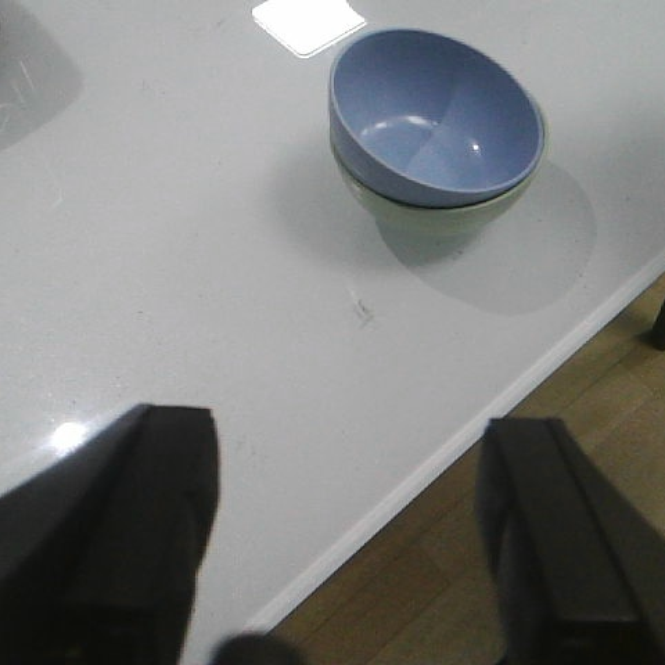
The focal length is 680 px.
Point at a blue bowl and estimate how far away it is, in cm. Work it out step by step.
Location: (434, 128)
Edge pixels: (330, 118), (541, 118)
Size in the image = 541 - 330 = 211 px
Physical size ≈ 13.1 cm
Distance from the camera = focal length * physical size / size in the image = 680 * 13.1 / 211 = 42.2 cm
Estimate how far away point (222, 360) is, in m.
0.402
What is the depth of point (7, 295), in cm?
43.4
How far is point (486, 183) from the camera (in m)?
0.437
